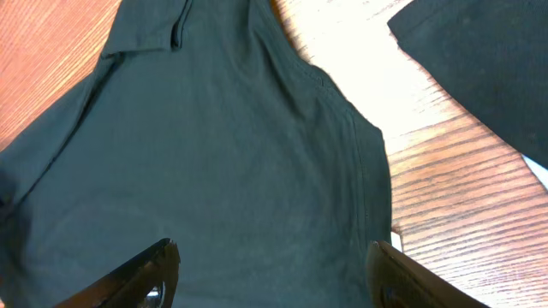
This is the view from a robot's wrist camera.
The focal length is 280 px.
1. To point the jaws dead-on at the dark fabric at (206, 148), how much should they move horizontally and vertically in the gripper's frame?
2.6 inches to the left; 1.5 inches down.
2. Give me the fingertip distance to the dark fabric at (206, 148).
7.7 inches.
